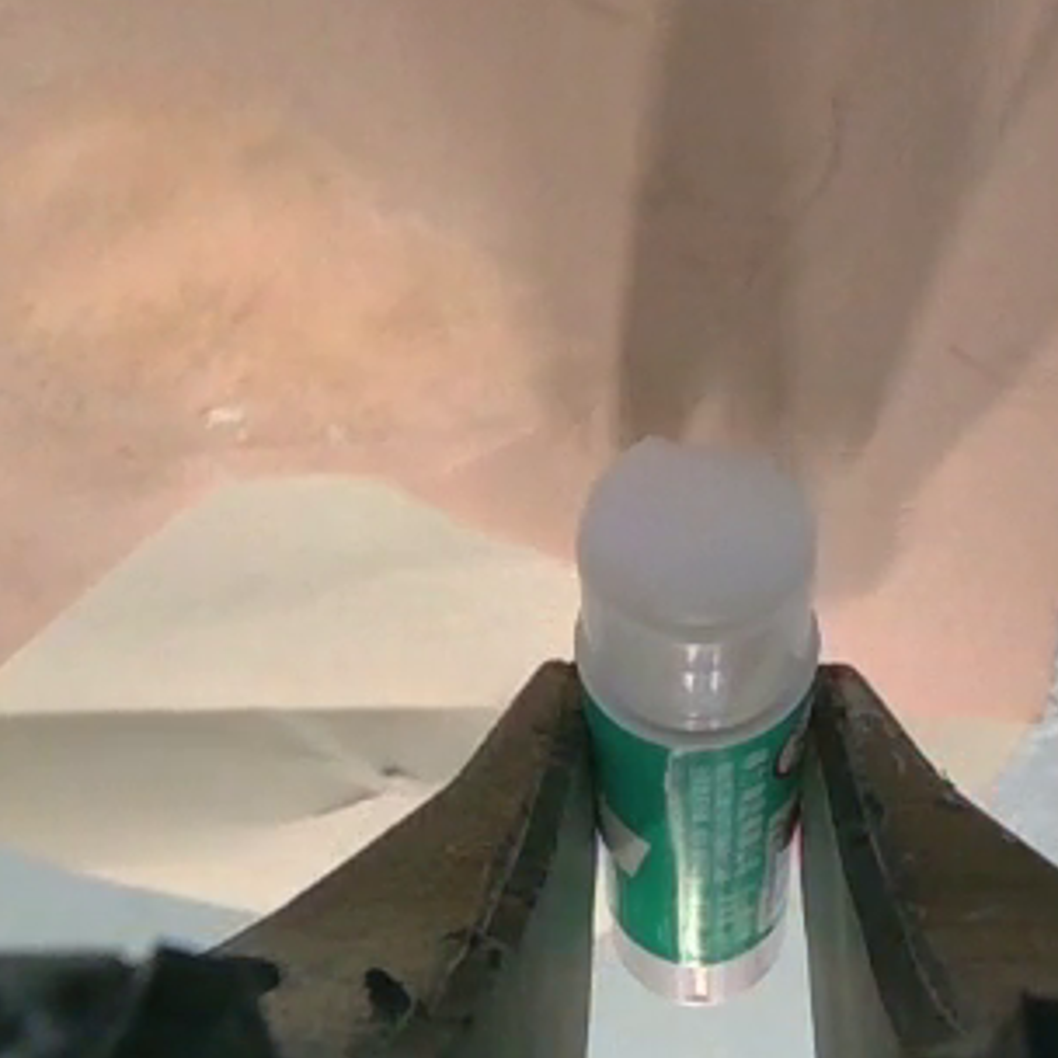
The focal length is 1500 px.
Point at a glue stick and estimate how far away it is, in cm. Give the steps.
Position in the image: (697, 523)
Edges: (589, 722), (802, 722)
Span in pixels = 802 - 589 = 213 px
Real span: about 1.7 cm
Distance = focal length * real span / span in pixels = 1500 * 1.7 / 213 = 12.0 cm
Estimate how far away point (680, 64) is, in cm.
11.5
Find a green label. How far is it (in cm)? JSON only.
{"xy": [697, 802], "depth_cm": 12.5}
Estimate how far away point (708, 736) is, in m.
0.116
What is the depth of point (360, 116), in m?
0.120
